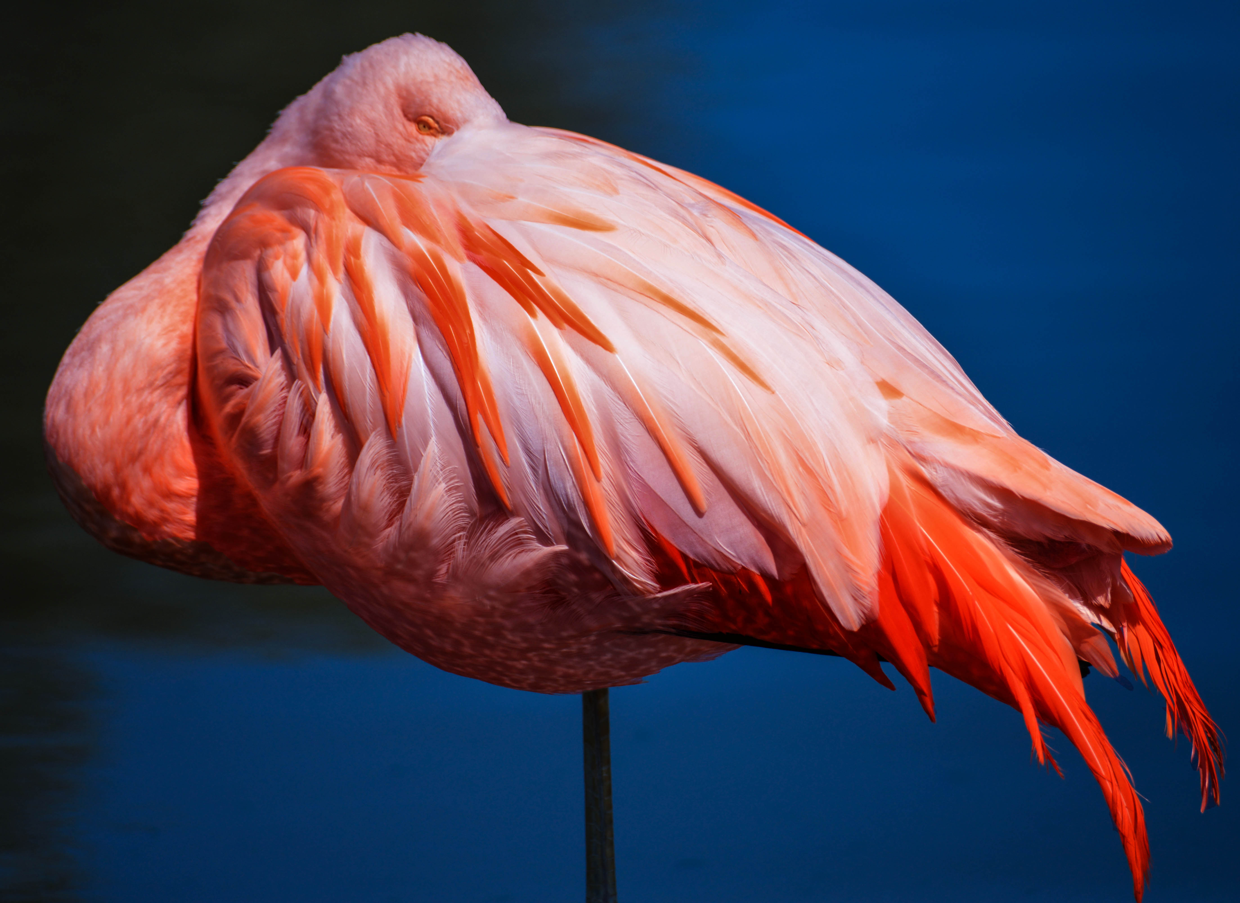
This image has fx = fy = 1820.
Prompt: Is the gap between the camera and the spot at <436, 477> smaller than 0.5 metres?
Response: Nope.

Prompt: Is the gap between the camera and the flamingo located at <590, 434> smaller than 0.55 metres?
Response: Nope.

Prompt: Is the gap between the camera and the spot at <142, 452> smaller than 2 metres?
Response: Yep.

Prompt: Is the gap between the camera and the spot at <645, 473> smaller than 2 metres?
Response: Yep.

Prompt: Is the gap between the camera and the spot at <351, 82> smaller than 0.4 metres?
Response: Nope.

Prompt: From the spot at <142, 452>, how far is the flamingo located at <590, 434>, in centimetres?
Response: 25.7 centimetres.

